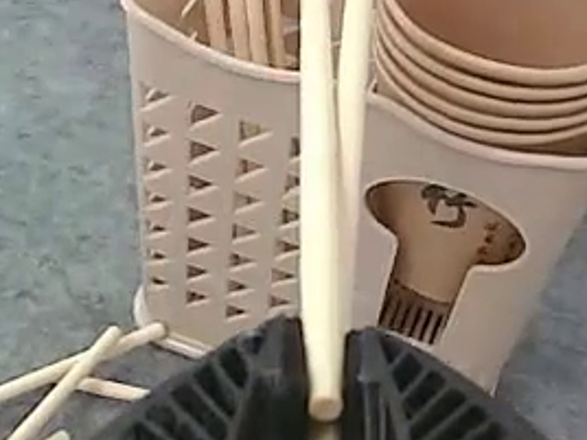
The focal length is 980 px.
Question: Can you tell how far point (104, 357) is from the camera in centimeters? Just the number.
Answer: 38.5

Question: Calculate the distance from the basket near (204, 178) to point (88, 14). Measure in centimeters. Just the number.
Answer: 22.8

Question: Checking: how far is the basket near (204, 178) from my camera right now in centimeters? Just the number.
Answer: 31.1

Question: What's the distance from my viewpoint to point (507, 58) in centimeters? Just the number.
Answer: 30.6

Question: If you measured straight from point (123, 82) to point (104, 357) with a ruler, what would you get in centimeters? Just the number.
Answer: 15.0

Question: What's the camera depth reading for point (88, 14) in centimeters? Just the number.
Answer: 50.6

